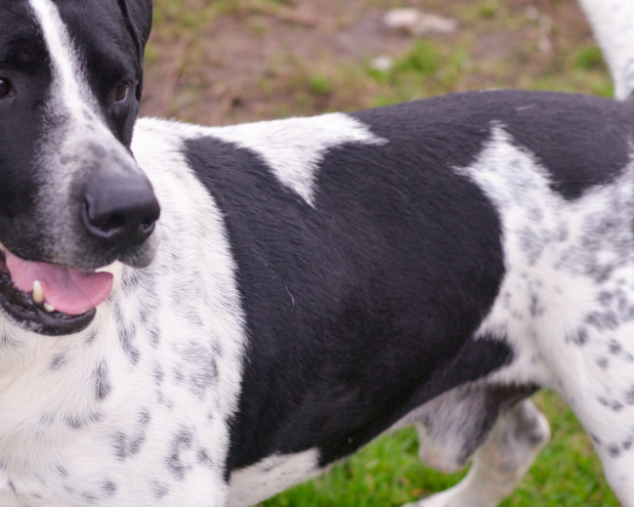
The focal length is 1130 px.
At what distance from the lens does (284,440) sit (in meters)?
2.71

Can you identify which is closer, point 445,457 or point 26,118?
point 26,118

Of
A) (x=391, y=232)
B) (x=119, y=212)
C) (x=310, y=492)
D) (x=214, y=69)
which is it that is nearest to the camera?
(x=119, y=212)

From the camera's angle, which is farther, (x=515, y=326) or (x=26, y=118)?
(x=515, y=326)

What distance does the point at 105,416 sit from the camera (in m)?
2.32

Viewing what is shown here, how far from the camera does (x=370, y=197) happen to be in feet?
9.00

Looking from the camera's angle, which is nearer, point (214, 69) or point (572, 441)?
point (572, 441)

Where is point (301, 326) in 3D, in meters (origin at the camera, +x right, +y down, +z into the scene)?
(-0.04, 0.17, 2.64)

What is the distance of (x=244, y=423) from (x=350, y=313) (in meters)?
0.36

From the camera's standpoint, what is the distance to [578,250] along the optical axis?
2746mm

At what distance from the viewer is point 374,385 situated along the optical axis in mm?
2764

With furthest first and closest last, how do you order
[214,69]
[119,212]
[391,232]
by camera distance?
1. [214,69]
2. [391,232]
3. [119,212]

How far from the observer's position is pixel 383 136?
9.28ft

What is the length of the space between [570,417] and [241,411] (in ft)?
6.30

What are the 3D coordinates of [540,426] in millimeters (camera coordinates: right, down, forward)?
(700, 542, 3575)

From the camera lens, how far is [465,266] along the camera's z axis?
2.73 meters

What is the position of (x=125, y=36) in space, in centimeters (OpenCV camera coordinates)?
(-40, -45, 233)

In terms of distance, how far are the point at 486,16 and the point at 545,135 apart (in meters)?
3.33

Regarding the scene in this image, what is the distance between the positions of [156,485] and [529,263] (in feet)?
3.44

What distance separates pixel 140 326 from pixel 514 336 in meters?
0.99

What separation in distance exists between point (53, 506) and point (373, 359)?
839mm

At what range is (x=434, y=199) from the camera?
9.04 ft

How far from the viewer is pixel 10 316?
2.14 meters
